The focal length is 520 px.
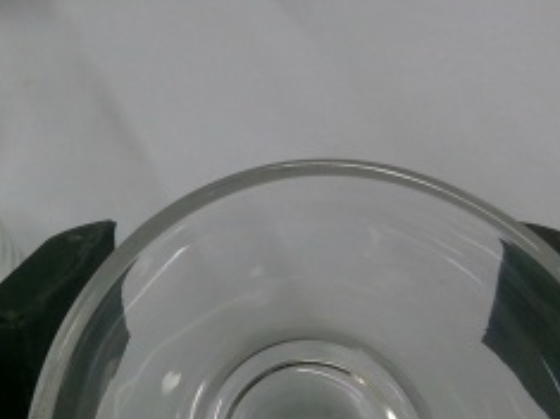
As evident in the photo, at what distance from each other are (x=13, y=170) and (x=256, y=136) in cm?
9.4

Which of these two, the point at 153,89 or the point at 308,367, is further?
the point at 153,89

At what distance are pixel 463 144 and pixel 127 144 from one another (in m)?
0.13

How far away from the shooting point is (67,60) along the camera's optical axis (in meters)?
0.22

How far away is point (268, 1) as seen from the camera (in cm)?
24.8

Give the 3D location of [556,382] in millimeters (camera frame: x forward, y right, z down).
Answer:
(81, 43, 27)

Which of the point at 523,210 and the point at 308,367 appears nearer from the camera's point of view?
the point at 308,367

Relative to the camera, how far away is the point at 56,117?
20.8cm

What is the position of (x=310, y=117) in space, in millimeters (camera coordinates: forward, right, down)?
(211, 12, -37)

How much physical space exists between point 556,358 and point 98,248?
2.92 inches

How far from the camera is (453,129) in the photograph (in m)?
0.21

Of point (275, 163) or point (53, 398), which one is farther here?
point (275, 163)

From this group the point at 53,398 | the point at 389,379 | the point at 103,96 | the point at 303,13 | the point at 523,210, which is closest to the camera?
the point at 53,398

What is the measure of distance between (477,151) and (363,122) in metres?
0.05

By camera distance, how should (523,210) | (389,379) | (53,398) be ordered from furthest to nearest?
(523,210) > (389,379) > (53,398)

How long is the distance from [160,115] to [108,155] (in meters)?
0.03

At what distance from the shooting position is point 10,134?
0.666ft

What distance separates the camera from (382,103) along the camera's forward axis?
217 mm

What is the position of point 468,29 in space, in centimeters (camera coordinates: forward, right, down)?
(24.1, 8.6, -8.3)

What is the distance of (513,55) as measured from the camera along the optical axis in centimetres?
23.4

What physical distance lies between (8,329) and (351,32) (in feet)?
0.69

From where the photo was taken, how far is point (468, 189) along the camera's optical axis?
0.20 meters

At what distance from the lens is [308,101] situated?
0.22 meters
